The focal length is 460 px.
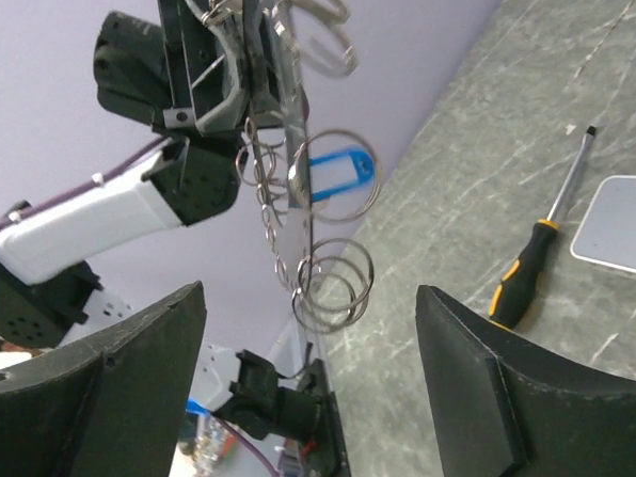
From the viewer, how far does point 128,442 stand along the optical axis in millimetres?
90

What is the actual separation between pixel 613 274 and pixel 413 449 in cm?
24.8

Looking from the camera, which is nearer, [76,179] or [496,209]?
[496,209]

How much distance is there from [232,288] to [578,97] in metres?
0.64

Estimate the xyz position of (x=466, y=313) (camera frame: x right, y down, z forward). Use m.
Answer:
(0.036, 0.018, 0.110)

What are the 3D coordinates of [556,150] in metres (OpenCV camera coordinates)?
(0.232, -0.085, 0.442)

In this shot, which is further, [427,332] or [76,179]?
[76,179]

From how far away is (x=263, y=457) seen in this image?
2.365 feet

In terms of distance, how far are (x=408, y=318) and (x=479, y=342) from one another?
0.48m

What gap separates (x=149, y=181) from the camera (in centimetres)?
37.9

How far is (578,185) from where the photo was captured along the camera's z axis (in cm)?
40.0

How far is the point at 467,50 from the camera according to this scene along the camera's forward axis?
735 mm

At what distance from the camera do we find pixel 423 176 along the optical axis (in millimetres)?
672

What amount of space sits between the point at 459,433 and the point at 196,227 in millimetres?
756

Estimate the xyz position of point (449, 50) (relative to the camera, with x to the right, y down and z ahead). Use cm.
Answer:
(21.0, -29.9, 72.9)

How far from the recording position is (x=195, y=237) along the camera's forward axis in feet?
2.68

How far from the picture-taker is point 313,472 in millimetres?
586

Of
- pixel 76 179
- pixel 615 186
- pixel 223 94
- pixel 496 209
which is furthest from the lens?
pixel 76 179

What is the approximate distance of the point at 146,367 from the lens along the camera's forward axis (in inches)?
3.90

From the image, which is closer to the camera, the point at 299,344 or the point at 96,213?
the point at 96,213

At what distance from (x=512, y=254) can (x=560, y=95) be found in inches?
7.04

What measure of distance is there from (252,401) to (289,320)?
354 millimetres

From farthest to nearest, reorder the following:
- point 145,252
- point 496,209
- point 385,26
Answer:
point 145,252
point 385,26
point 496,209
